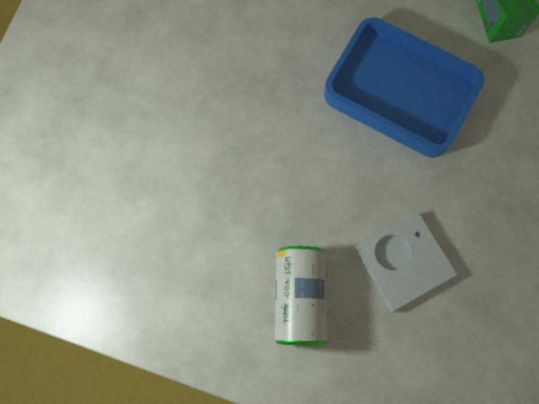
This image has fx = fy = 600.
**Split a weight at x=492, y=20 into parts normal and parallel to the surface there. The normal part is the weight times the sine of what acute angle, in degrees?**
0

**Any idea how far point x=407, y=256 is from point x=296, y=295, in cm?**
18

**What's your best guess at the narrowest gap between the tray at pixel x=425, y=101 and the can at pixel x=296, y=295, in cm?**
20

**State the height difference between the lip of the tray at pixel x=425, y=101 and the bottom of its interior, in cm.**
3

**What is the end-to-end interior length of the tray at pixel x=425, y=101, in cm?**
18

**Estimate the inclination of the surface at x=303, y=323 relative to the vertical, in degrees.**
86

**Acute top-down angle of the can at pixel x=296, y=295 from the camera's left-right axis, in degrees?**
89

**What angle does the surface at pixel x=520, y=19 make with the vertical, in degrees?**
0

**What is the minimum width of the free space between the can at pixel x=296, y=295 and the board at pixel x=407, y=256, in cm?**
4

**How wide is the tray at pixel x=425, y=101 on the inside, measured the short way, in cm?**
12

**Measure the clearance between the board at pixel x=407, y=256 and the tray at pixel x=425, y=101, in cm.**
9

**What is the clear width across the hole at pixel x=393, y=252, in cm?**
5

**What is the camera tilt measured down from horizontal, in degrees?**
76

